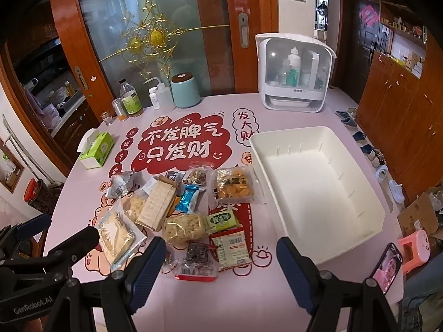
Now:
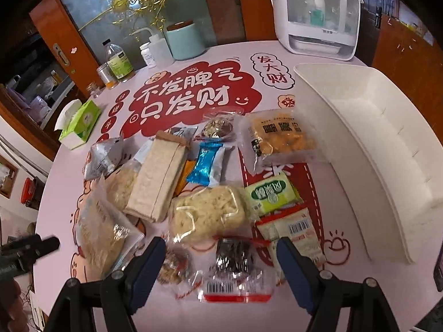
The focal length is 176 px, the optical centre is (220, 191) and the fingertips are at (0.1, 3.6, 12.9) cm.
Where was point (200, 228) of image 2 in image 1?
[179, 235]
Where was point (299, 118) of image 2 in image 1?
[248, 173]
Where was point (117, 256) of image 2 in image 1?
[126, 250]
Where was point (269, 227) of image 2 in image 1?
[218, 239]
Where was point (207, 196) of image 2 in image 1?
[185, 218]
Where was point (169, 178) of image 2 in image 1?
[165, 206]
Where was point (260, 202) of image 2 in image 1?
[215, 224]
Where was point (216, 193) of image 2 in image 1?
[190, 217]
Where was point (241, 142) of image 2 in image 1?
[209, 188]
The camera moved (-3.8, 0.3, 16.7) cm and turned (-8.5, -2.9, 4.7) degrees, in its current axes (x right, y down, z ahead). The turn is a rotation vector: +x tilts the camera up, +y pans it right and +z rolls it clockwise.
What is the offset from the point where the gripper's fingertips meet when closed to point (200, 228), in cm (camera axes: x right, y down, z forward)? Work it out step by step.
Same point in image 1: (179, 235)
Lens distortion: too large to triangulate
Depth by eye ≈ 19.1 cm
Right of the camera ≈ -2.3 cm
Down from the camera ≈ 4.1 cm
Offset = (right, down, depth) - fingertips = (-2.3, 4.1, 19.1) - (0.1, 3.6, 12.9) = (-2.4, 0.5, 6.2) cm
Between the fingers? no
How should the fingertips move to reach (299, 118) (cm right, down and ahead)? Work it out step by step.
Same point in image 1: (248, 173)
Lens distortion: too large to triangulate
Depth by eye ≈ 22.6 cm
Right of the camera ≈ 11.7 cm
Down from the camera ≈ -11.0 cm
Offset = (right, down, depth) - fingertips = (11.7, -11.0, 22.6) - (0.1, 3.6, 12.9) = (11.6, -14.6, 9.7) cm
Between the fingers? no
